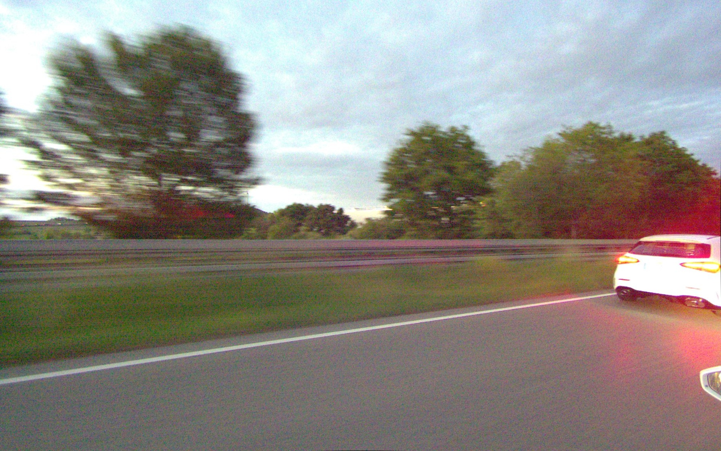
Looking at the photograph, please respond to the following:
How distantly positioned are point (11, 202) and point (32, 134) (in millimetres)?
4836

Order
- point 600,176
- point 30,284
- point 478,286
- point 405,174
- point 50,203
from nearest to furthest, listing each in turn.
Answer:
point 30,284, point 478,286, point 50,203, point 405,174, point 600,176

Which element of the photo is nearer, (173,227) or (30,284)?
(30,284)

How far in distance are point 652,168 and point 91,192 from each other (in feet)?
163

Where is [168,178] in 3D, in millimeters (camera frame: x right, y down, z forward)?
(-9044, -2224, 17113)

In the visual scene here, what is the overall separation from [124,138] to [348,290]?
1365 cm

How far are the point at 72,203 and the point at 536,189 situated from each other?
37701mm

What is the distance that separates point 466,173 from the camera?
25.5m

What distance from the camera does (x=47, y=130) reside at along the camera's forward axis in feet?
51.7

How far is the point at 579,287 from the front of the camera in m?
8.92

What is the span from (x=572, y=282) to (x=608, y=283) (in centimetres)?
264

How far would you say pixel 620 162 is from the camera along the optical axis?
33.6 m

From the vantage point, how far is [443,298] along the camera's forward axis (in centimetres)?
693

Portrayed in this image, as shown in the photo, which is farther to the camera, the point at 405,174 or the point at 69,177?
the point at 405,174

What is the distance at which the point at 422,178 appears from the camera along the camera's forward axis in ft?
89.2

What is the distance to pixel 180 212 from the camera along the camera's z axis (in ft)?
59.9

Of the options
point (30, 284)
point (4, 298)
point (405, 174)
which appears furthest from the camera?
point (405, 174)

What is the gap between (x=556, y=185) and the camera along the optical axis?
34015 millimetres

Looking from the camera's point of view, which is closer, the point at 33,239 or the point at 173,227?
the point at 33,239

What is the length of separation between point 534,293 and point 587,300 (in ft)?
3.28

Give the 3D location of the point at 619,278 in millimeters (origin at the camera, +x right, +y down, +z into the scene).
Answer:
(4528, 857, 6540)

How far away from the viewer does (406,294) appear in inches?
267

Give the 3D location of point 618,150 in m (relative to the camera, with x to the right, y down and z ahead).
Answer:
(22.33, -6.53, 32.39)
